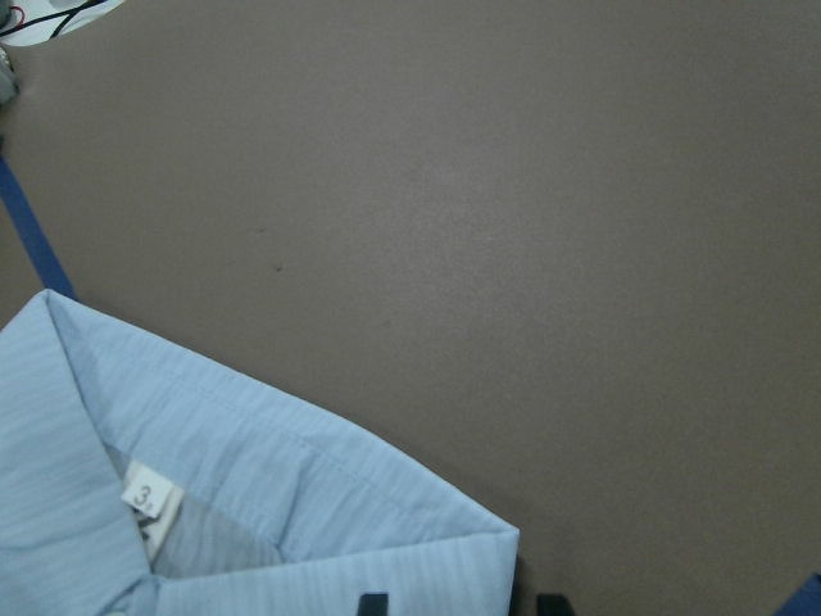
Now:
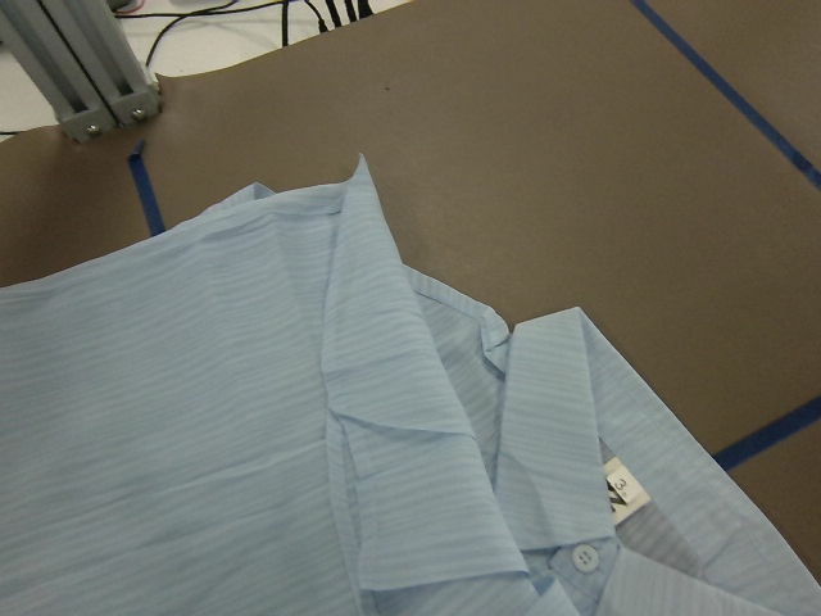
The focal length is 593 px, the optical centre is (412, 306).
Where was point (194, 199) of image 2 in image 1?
[82, 189]
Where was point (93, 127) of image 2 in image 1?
out of view
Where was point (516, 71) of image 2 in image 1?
out of view
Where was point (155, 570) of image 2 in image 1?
out of view
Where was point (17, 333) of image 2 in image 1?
out of view
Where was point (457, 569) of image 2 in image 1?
out of view
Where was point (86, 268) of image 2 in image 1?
out of view
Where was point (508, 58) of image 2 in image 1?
out of view
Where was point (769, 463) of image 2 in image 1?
out of view
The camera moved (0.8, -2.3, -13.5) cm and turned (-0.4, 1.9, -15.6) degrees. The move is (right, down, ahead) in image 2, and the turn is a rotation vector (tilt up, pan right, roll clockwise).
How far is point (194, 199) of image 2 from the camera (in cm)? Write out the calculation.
Match in image 1: (82, 189)
Lens distortion: small
Corrected for the turn = (82, 189) rotated by (0.4, -1.9, 15.6) degrees = (101, 94)
Disparity in y = 94 - 199 = -105 px
Pixels from centre = 94 - 306 = -212 px
Depth = (focal length * move down - pixels from centre * move ahead) / disparity = (593 * (-2.3) - (-212) * (-13.5)) / (-105) = (-1363.9 - 2862) / (-105) = -4225.9 / (-105) = 40.2 cm
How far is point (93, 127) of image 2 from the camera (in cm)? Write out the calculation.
Match in image 1: out of view, so can't triangulate
Estimated depth ~ 41.2 cm
